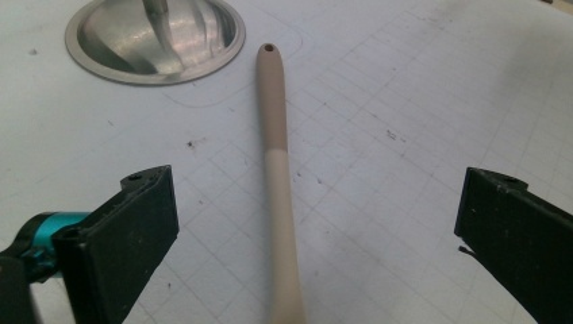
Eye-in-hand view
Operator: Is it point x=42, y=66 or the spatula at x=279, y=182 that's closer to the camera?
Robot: The spatula at x=279, y=182.
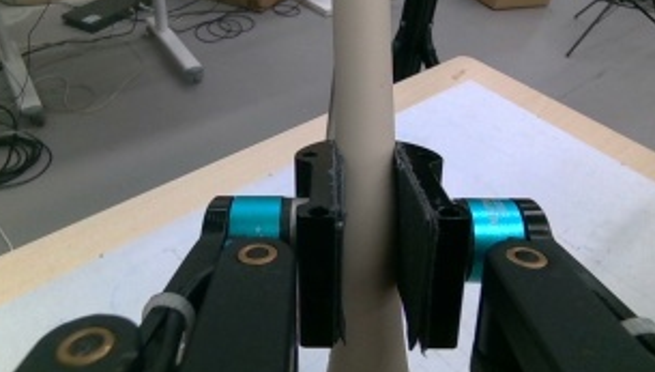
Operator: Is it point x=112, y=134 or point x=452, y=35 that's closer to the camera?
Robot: Point x=112, y=134.
